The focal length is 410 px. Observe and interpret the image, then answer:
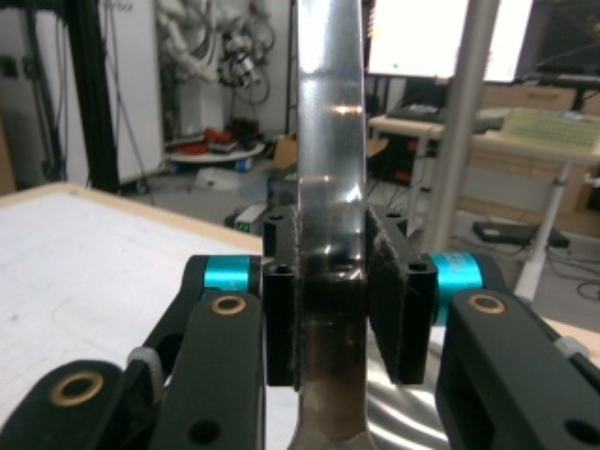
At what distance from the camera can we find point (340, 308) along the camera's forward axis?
92mm

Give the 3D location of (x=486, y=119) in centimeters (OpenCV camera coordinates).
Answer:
(72.4, -41.2, 159.8)

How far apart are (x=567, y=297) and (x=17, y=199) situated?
1.956 metres

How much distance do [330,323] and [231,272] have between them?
0.083 ft

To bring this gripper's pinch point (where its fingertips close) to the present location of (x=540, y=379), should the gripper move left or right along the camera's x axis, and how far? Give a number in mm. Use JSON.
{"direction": "right", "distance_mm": 26}

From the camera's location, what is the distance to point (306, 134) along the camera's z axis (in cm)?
9.4

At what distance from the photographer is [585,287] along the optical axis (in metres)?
1.818

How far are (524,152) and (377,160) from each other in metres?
1.500

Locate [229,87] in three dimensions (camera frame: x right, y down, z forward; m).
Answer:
(-0.560, -1.097, 3.224)

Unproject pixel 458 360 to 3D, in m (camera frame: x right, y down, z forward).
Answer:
(0.027, 0.023, 0.070)

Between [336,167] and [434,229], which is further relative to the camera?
[434,229]

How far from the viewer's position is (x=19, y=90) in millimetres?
1966

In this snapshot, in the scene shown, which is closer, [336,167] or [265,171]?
[336,167]

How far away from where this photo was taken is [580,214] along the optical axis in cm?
229.8

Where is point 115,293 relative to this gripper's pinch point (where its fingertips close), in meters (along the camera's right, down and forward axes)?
(-0.206, 0.068, 0.324)

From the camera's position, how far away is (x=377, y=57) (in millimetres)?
1766

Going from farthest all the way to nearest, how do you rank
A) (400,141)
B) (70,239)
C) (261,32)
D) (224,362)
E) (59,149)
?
(261,32), (400,141), (59,149), (70,239), (224,362)

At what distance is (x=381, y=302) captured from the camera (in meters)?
0.087

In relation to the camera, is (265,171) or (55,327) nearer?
(55,327)

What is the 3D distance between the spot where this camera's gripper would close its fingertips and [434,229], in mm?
165

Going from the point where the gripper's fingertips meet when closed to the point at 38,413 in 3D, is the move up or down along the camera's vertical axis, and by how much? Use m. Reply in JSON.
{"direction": "down", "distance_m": 0.016}

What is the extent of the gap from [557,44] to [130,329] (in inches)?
71.34

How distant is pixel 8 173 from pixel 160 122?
1.046 m

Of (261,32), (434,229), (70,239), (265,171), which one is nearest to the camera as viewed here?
(434,229)

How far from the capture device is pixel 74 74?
1.379m

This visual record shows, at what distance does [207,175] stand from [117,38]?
1015 mm

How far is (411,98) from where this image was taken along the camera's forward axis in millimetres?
2013
